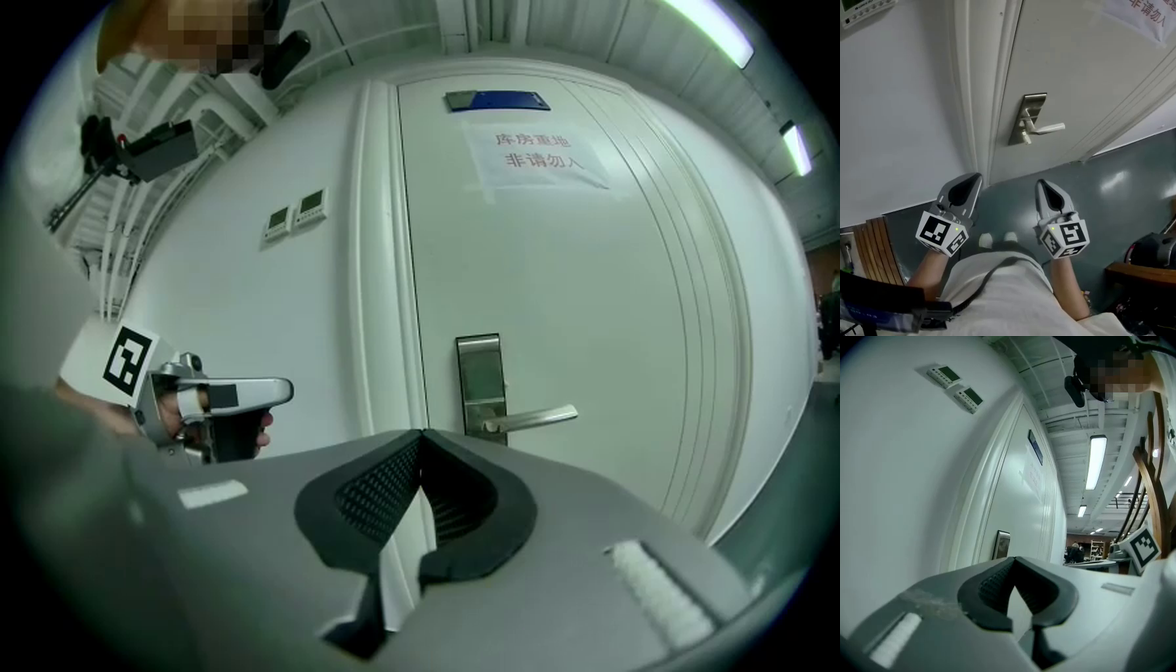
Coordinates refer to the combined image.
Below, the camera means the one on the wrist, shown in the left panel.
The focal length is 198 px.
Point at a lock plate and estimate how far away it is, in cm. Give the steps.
Pixel: (479, 379)
Edge pixels: (461, 392), (505, 388)
Size in pixels = sqrt((505 - 461)^2 + (392 - 388)^2) = 44 px
Actual size: about 6.9 cm
Distance = focal length * actual size / size in pixels = 198 * 6.9 / 44 = 31.1 cm
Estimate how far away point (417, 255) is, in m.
0.34
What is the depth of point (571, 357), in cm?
28.2
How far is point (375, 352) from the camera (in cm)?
32.5
